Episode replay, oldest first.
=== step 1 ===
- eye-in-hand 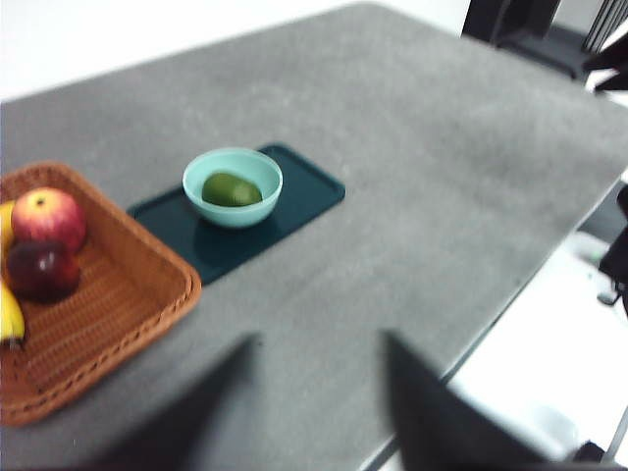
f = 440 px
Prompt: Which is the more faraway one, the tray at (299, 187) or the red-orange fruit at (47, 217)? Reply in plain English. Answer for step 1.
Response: The tray.

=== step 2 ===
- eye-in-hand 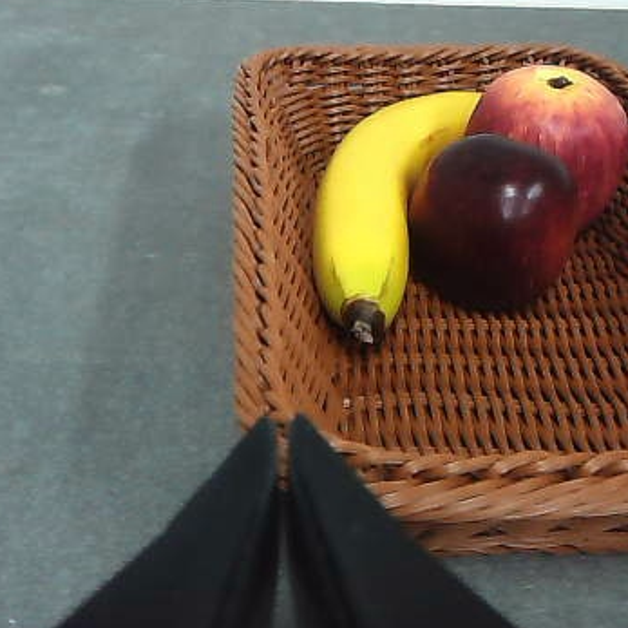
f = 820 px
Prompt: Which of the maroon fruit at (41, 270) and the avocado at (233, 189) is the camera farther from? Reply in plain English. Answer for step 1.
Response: The avocado lies farther out.

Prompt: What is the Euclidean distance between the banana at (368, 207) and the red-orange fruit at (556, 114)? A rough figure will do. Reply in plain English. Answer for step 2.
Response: Just about 4 inches.

